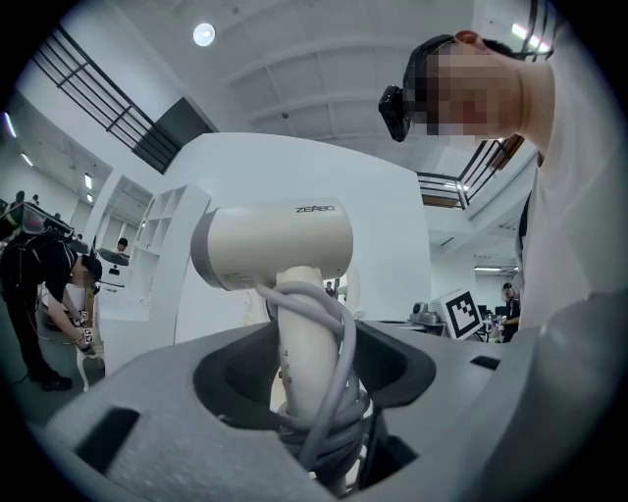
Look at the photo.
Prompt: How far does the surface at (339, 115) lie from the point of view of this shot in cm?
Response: 329.4 centimeters

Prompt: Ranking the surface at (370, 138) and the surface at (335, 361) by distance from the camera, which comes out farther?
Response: The surface at (370, 138)

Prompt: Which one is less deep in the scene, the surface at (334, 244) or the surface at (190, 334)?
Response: The surface at (334, 244)

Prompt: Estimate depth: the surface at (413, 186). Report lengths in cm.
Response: 80.0 centimeters

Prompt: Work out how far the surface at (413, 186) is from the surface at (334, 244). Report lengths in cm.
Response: 101.5 centimeters

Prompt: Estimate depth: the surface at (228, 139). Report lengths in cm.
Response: 162.1 centimeters

